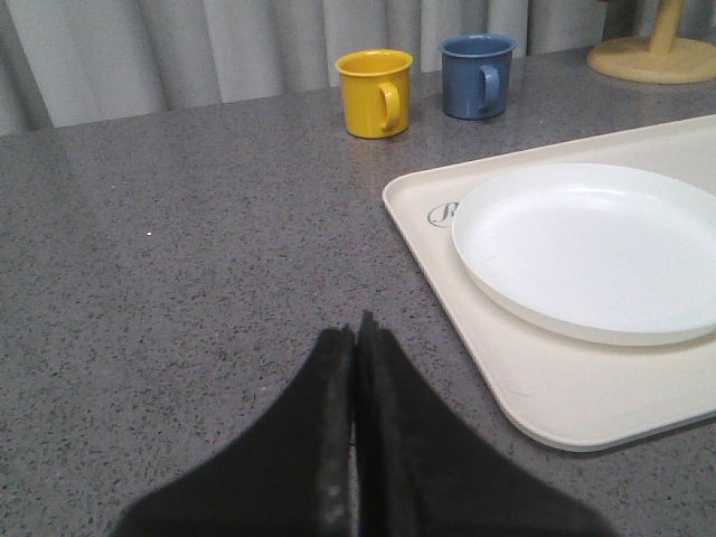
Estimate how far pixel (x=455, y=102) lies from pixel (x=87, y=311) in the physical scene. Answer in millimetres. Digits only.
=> 407
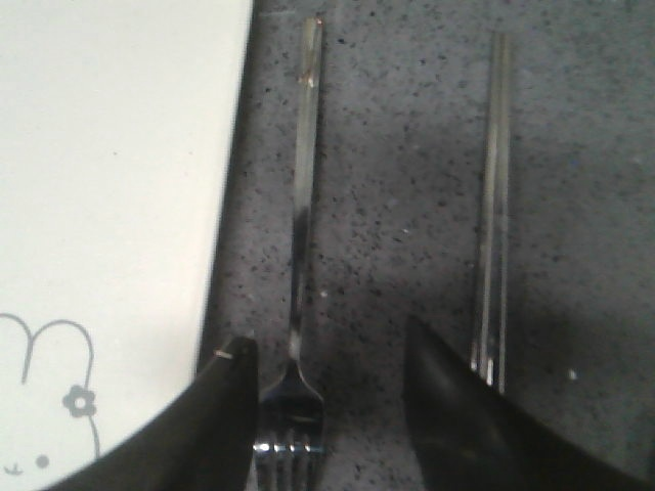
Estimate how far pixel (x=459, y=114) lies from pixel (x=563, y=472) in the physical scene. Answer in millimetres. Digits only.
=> 159
